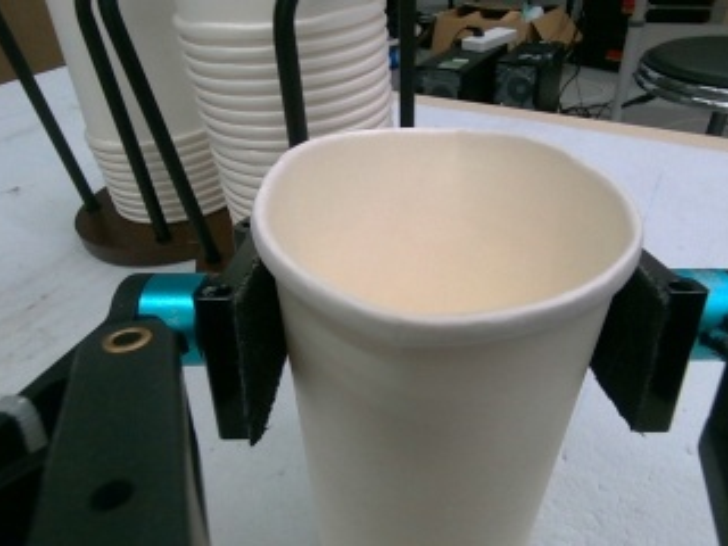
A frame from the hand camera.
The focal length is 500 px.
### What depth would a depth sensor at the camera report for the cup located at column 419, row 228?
roughly 4.5 in

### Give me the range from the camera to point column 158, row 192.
roughly 9.9 in

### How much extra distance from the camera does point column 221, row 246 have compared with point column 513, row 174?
roughly 5.2 in

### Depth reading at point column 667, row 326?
roughly 2.9 in

